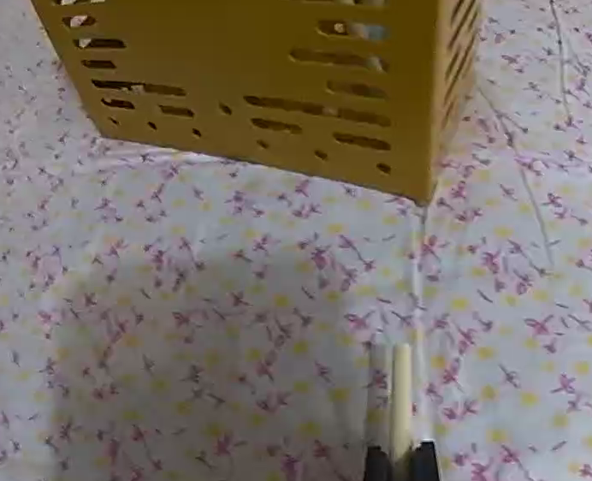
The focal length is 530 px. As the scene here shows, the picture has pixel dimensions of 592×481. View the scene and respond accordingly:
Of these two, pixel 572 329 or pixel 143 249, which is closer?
pixel 572 329

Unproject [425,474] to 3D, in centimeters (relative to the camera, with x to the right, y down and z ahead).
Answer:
(2.6, 4.8, 9.8)

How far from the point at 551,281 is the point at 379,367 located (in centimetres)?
6.1

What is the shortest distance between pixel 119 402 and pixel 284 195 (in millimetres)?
90

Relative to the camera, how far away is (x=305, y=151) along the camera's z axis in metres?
0.183

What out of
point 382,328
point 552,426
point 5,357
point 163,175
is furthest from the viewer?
point 163,175

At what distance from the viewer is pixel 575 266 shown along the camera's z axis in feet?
0.498

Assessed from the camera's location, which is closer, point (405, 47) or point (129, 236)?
point (405, 47)

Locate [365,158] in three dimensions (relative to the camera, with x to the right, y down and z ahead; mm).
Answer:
(22, -27, 173)

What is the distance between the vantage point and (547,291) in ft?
0.489

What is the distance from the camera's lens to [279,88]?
6.41 inches

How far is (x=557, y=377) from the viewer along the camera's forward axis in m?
0.134

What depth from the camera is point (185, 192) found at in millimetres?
198

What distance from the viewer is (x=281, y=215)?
18.3cm

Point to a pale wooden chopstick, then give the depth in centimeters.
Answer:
(399, 409), 13.2 centimeters

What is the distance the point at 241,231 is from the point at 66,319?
0.235 feet

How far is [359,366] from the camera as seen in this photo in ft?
0.486
